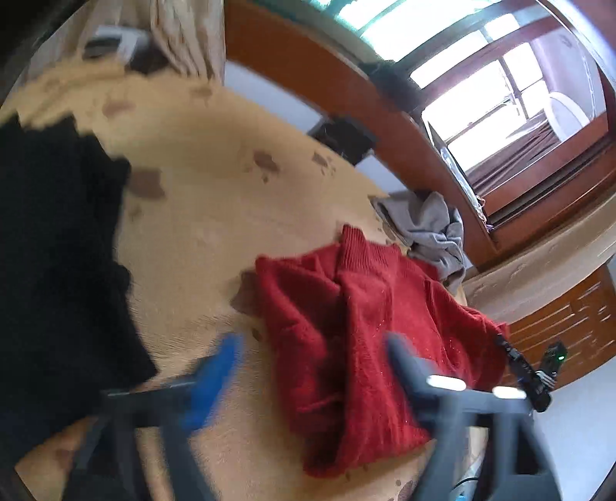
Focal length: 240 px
Operator: Which object lies further away from the lens, the point at (401, 222) or the point at (350, 455)?
Options: the point at (350, 455) | the point at (401, 222)
Robot: the point at (401, 222)
Operator: Range to the point at (443, 314)?
Options: 20.8 centimetres | 11.4 centimetres | 38.2 centimetres
Robot: 38.2 centimetres
Operator: How much farther than the point at (245, 111) is the point at (463, 250) from the camera?
Options: 29.3 centimetres | 43.3 centimetres
Robot: 43.3 centimetres
Operator: For this photo, is the point at (210, 78) or the point at (201, 247) closer to the camera?
Options: the point at (210, 78) | the point at (201, 247)
Robot: the point at (201, 247)
Operator: So how far is the point at (245, 111) from the point at (443, 314)?
Options: 13.2 centimetres | 25.2 centimetres | 48.1 centimetres | 6.9 centimetres
Robot: 48.1 centimetres
